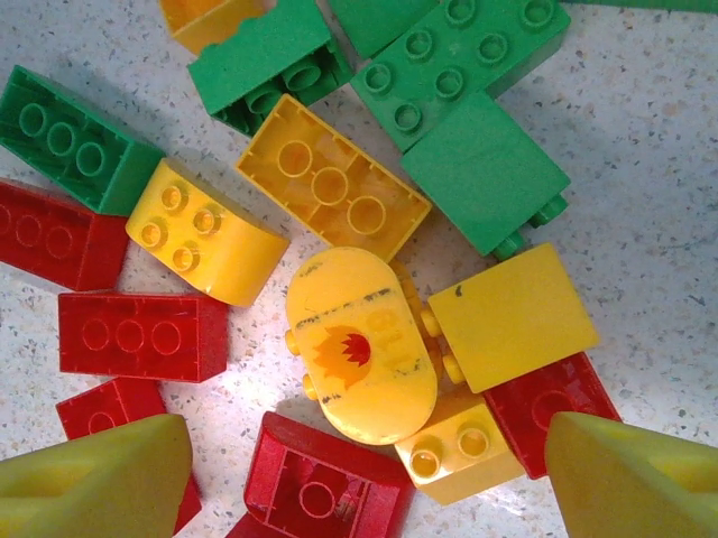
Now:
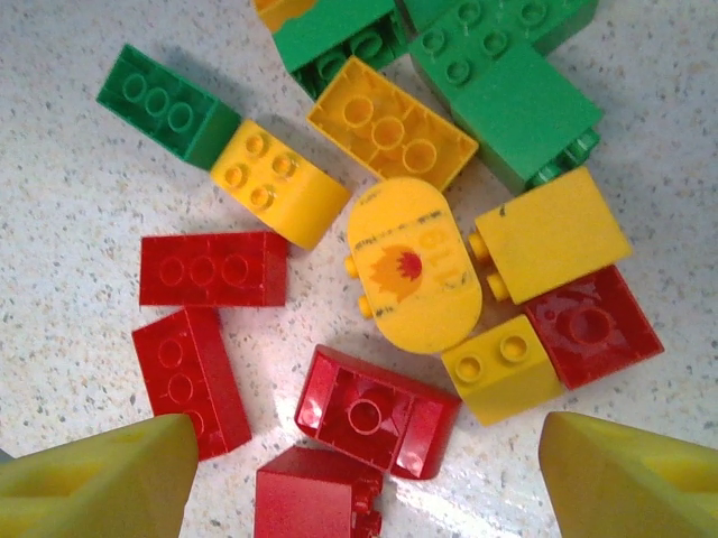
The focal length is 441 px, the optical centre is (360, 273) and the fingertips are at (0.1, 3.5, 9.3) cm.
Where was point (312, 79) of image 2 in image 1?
[242, 113]
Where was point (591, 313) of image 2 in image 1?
[555, 396]
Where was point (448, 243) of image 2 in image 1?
[398, 325]
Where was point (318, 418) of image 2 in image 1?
[266, 502]
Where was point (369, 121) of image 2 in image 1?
[308, 171]
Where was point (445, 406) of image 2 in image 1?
[402, 489]
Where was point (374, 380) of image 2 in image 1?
[324, 464]
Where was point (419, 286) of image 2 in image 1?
[368, 372]
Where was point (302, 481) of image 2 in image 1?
out of view
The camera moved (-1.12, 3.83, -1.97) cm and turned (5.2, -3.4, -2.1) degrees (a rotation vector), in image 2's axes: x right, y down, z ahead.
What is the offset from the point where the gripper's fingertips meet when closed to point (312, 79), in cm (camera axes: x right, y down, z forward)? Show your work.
Match in image 1: (242, 113)
Lens distortion: small
With the camera's turn undone = (242, 113) rotated by (-5.2, 3.4, 2.1) degrees = (277, 155)
Disparity in y = 155 - 79 = 76 px
Pixels from centre = 155 - 273 = -118 px
Depth = (focal length × move down - pixels from centre × move ahead) / disparity = (441 × 3.83 - (-118) × (-1.97)) / 76 = (1689.03 - 232.46) / 76 = 1456.57 / 76 = 19.2 cm
Right of the camera = (x - centre x) × depth / focal length = (312 - 360) × 19.2 / 441 = -2.1 cm
Down from the camera = (y - centre y) × depth / focal length = (79 - 273) × 19.2 / 441 = -8.4 cm
Offset = (right, down, depth) - fingertips = (-2.1, -8.4, 19.2) - (0.1, 3.5, 9.3) = (-2.2, -11.9, 9.9) cm
Between the fingers? no
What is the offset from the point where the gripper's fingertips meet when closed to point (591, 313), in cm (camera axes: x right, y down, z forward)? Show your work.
Match in image 1: (555, 396)
Lens distortion: small
With the camera's turn undone = (555, 396) rotated by (-5.2, 3.4, 2.1) degrees = (588, 453)
Disparity in y = 453 - 313 = 140 px
Pixels from centre = 453 - 273 = 180 px
Depth = (focal length × move down - pixels from centre × move ahead) / disparity = (441 × 3.83 - 180 × (-1.97)) / 140 = (1689.03 - (-354.6)) / 140 = 2043.63 / 140 = 14.6 cm
Right of the camera = (x - centre x) × depth / focal length = (591 - 360) × 14.6 / 441 = 7.6 cm
Down from the camera = (y - centre y) × depth / focal length = (313 - 273) × 14.6 / 441 = 1.3 cm
Offset = (right, down, depth) - fingertips = (7.6, 1.3, 14.6) - (0.1, 3.5, 9.3) = (7.5, -2.2, 5.3) cm
Between the fingers? no
